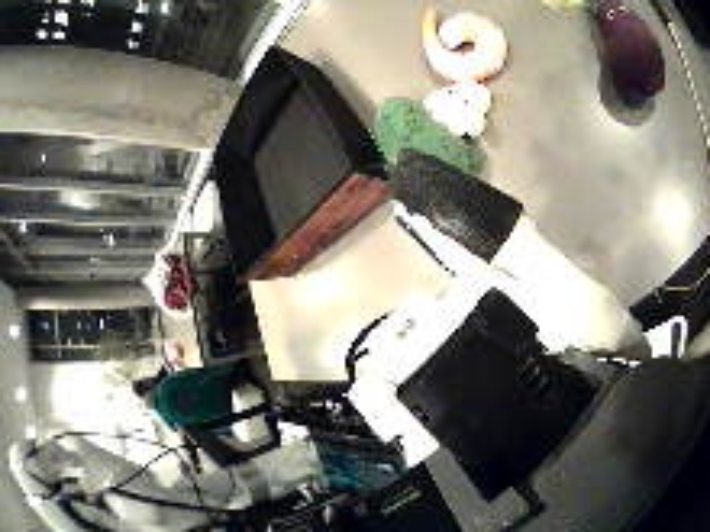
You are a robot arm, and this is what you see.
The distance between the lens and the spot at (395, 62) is 13.8 inches.
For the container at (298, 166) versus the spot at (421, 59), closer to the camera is the spot at (421, 59).
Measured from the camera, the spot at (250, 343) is 83.6 inches away.
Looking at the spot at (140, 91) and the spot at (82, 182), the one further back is the spot at (82, 182).
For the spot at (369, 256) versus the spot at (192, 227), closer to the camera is the spot at (369, 256).
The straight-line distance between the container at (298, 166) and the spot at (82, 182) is 133.5 inches.
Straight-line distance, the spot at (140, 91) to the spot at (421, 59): 63.4 inches.
